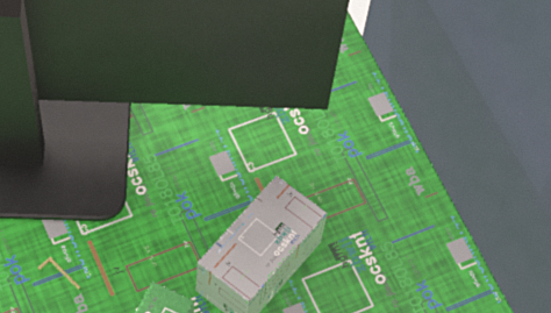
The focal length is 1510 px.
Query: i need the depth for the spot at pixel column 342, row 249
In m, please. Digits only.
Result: 1.47
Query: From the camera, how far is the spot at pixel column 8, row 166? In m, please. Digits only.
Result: 1.48
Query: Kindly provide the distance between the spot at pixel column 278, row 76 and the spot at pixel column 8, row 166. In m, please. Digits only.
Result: 0.29
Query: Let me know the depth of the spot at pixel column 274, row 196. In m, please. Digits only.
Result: 1.42
